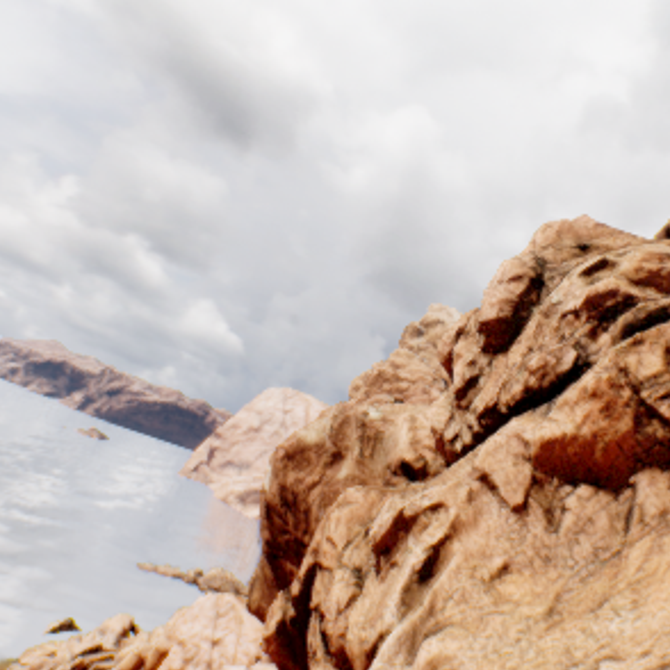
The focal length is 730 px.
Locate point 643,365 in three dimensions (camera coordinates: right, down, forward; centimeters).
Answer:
(1067, 106, 2414)

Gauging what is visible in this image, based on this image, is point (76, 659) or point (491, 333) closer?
point (491, 333)

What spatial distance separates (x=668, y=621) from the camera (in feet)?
63.8

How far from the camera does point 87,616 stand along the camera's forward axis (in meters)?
78.5

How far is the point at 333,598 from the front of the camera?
2617 centimetres

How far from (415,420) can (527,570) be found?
15.4 metres

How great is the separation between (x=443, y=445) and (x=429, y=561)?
7407 mm

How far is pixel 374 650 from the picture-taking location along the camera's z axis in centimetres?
2283

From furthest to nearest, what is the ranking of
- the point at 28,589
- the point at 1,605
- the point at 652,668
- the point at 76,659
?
the point at 28,589
the point at 1,605
the point at 76,659
the point at 652,668

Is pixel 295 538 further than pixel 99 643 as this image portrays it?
No

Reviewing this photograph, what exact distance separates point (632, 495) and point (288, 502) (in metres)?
23.3

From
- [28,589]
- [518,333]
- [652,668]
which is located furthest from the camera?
[28,589]

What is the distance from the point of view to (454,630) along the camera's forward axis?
21.2 metres

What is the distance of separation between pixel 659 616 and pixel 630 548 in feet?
9.02

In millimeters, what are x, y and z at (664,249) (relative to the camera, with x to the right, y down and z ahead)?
(13359, -3383, 27657)

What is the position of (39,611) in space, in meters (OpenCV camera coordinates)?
(-25.98, 24.56, 75.73)

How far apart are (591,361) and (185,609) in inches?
1812

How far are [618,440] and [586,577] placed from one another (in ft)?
14.3

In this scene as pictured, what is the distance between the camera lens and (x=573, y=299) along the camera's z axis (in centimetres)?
2664

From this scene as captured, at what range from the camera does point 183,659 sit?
5604 centimetres

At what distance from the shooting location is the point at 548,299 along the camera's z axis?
2747 centimetres

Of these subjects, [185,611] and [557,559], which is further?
[185,611]

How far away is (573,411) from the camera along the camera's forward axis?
2420 cm
